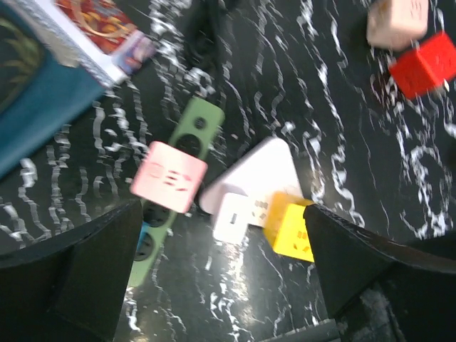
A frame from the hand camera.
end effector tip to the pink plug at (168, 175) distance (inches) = 5.9
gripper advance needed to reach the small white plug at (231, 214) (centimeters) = 7.9
